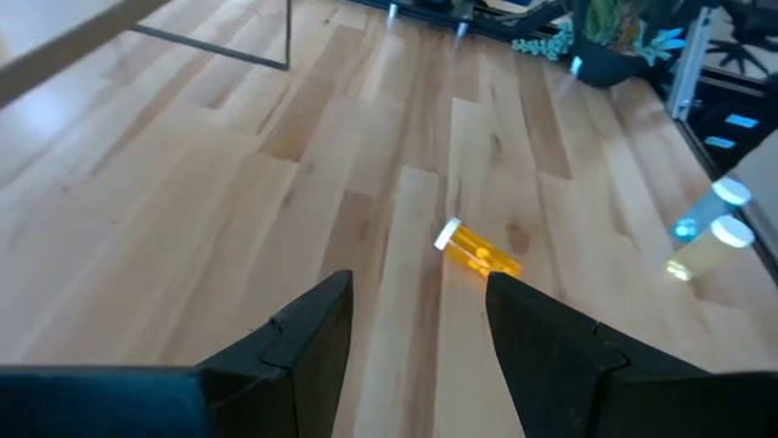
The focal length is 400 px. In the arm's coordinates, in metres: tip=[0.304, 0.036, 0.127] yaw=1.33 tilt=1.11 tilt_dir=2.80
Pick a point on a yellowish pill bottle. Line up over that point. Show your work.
Yellowish pill bottle: at (457, 241)
Spot straight below the gripper: (360, 436)
Offset right in the image ≈ 0.067 m
Offset up in the image ≈ 0.136 m
Image right, in the arm's axes = (cos(yaw), sin(yaw)) = (cos(1.33), sin(1.33)) = (0.238, 0.971)
Image up, in the arm's axes = (-sin(yaw), cos(yaw)) = (-0.971, 0.238)
Move = offset right * image right + offset up * image up = 0.067 * (0.238, 0.971) + 0.136 * (-0.971, 0.238) = (-0.116, 0.097) m
New position = tip + move = (0.304, 0.036) + (-0.116, 0.097) = (0.188, 0.133) m
Distance to move = sqrt((-0.116)^2 + 0.097^2) = 0.151 m
Lined up before moving (within 0.02 m)? 0.151 >= 0.02, so no
